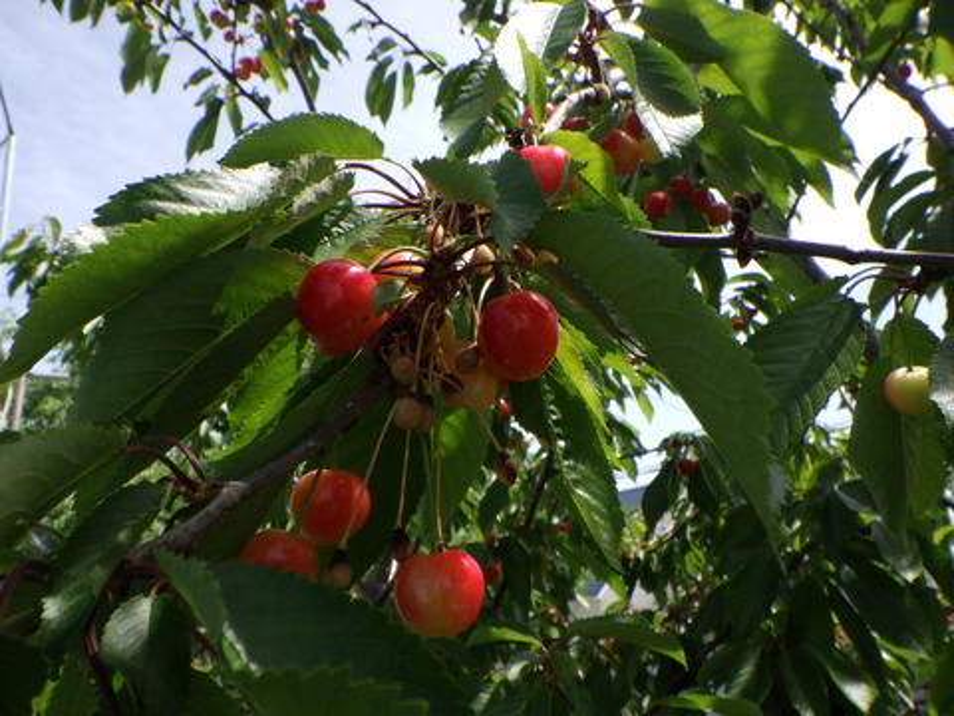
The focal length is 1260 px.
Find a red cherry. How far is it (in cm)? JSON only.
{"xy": [338, 305], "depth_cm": 28.6}
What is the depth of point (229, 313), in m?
0.30
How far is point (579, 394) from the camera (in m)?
0.34
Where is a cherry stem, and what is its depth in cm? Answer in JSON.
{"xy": [366, 478], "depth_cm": 30.0}
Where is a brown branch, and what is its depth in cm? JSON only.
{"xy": [261, 476], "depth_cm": 27.0}
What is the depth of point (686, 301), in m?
0.26
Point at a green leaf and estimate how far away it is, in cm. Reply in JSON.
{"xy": [676, 343], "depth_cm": 26.6}
